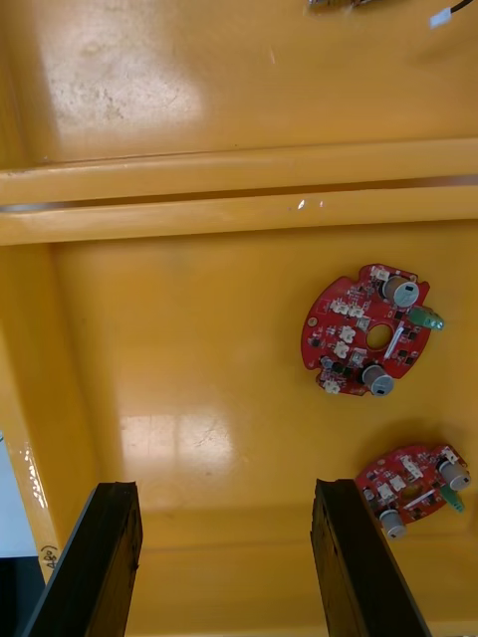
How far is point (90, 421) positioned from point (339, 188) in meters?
0.234

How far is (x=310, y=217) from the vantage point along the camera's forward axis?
0.586 feet

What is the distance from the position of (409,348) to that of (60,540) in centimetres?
26.2

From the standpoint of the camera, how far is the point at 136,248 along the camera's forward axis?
9.71 inches

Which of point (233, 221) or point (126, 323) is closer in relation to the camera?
point (233, 221)

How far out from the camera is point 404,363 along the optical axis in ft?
0.885

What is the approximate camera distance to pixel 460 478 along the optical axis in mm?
278

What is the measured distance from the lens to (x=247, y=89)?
0.717 feet

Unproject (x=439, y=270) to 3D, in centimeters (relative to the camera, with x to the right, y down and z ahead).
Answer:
(13.6, -2.5, 25.2)

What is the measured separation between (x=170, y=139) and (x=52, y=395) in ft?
0.567

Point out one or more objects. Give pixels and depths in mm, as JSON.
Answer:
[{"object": "spare board", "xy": [367, 327], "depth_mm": 253}, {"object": "yellow bin", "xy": [149, 348], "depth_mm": 269}]

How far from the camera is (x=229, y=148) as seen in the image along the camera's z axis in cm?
22.9

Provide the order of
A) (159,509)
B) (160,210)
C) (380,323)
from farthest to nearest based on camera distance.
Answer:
(159,509), (380,323), (160,210)

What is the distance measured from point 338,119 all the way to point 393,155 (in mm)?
69

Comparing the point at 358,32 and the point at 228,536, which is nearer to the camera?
the point at 358,32

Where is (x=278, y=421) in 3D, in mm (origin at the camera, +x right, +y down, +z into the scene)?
(36, 83, 288)

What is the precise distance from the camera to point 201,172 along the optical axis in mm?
172

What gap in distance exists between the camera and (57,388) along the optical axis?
0.829ft
